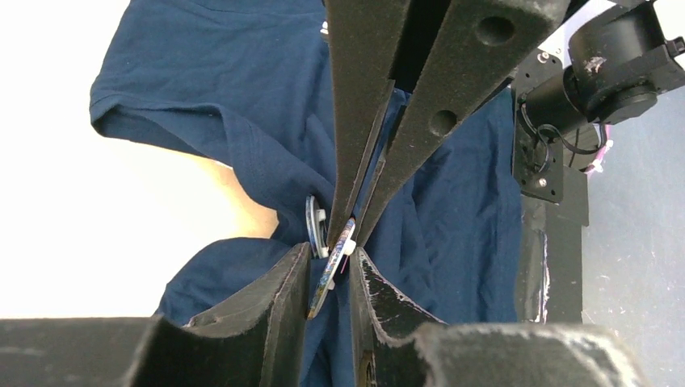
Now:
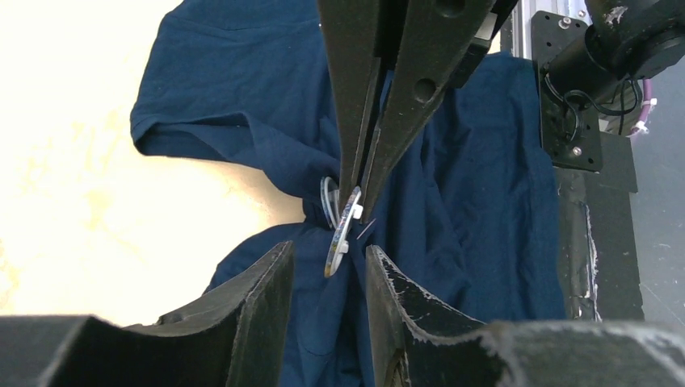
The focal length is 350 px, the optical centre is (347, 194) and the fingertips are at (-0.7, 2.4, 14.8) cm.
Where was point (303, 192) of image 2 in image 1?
[278, 204]
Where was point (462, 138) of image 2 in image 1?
[442, 158]
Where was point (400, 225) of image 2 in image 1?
[377, 240]
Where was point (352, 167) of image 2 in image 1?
[348, 197]
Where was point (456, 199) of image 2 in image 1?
[430, 218]
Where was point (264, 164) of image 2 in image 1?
[236, 164]
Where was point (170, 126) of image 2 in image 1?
[135, 111]
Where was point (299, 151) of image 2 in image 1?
[281, 161]
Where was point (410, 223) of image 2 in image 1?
[386, 239]
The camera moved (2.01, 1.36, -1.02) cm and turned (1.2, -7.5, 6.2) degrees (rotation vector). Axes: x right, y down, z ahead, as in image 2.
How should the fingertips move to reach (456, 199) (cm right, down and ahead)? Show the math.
Same point in image 1: (430, 218)
Lens distortion: small
With the camera's turn undone = (430, 218) rotated by (-1.2, 7.5, -6.2) degrees = (483, 214)
Shift in x = 483 - 456 = 27 px
Pixels from centre = 483 - 347 = 136 px
Depth = (focal length · move right - pixels from centre · move ahead) / shift = (350 · 2.01 - 136 · (-1.02)) / 27 = (703.5 - (-138.72)) / 27 = 842.22 / 27 = 31.2 cm
Right of the camera = (x - centre x) · depth / focal length = (456 - 347) · 31.2 / 350 = 9.7 cm
Down from the camera = (y - centre y) · depth / focal length = (199 - 194) · 31.2 / 350 = 0.4 cm
From the fingertips = (right, down, depth) - fingertips = (9.7, 0.4, 31.2) - (-0.7, 2.4, 14.8) = (10.4, -2.0, 16.4) cm
Between the fingers? no
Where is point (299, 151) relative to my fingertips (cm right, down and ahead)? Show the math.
Same point in image 1: (281, 161)
Lens distortion: small
With the camera's turn undone = (281, 161) rotated by (-1.2, 7.5, -6.2) degrees = (325, 174)
Shift in x = 325 - 299 = 26 px
Pixels from centre = 325 - 347 = -22 px
Depth = (focal length · move right - pixels from centre · move ahead) / shift = (350 · 2.01 - (-22) · (-1.02)) / 26 = (703.5 - 22.44) / 26 = 681.06 / 26 = 26.2 cm
Right of the camera = (x - centre x) · depth / focal length = (299 - 347) · 26.2 / 350 = -3.6 cm
Down from the camera = (y - centre y) · depth / focal length = (151 - 194) · 26.2 / 350 = -3.2 cm
From the fingertips = (right, down, depth) - fingertips = (-3.6, -3.2, 26.2) - (-0.7, 2.4, 14.8) = (-2.9, -5.6, 11.4) cm
Between the fingers? no
